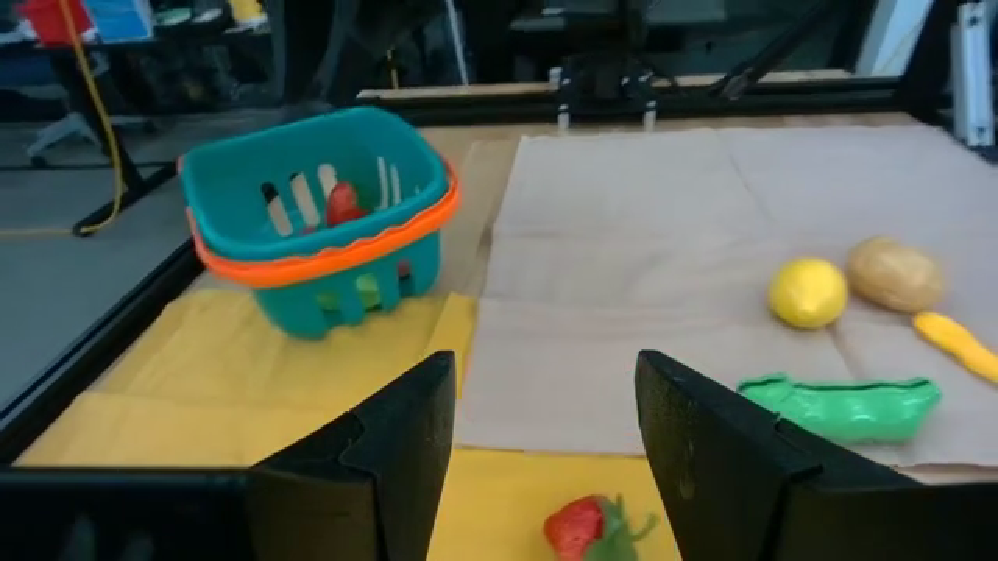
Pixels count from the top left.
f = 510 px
the yellow cloth at <220, 390> fingertip range (inches): 11
lateral correction for the beige cloth at <652, 223>: right
axial distance tip to the beige cloth at <652, 223> (inches): 13
